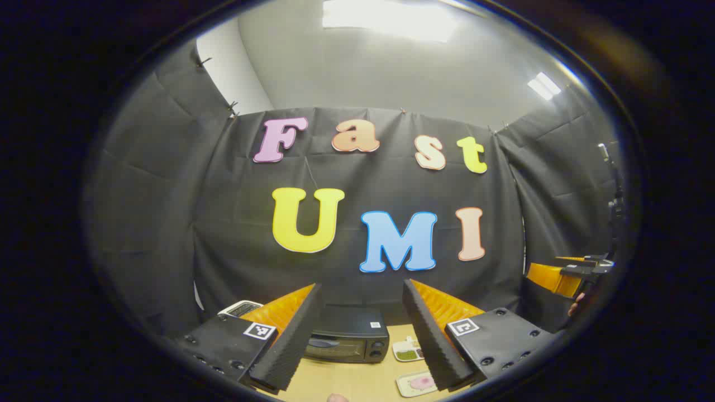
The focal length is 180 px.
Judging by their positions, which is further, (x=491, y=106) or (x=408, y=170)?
(x=491, y=106)

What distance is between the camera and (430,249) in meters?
0.79

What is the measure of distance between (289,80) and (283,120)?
1.70 metres

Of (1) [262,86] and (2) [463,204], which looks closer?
(2) [463,204]

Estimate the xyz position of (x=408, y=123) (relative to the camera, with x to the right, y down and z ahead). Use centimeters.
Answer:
(31.4, -57.4, 96.5)

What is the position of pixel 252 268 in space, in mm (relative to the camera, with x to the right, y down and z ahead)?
(-522, 360, 725)

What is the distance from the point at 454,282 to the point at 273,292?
2.994 ft

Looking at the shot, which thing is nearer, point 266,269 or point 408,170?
point 266,269

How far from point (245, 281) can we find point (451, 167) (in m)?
1.32

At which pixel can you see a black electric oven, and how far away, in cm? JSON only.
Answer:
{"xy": [347, 338], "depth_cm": 38.4}

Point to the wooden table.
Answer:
[347,380]

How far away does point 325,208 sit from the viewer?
2.686 feet

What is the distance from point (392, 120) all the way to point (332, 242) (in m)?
0.86

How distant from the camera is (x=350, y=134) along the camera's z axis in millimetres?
936

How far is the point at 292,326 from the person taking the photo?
0.258 feet

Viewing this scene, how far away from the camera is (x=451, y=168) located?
0.91 meters

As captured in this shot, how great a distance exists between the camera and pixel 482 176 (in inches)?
35.84

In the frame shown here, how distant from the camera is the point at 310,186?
33.77 inches

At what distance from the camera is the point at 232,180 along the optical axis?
32.55 inches
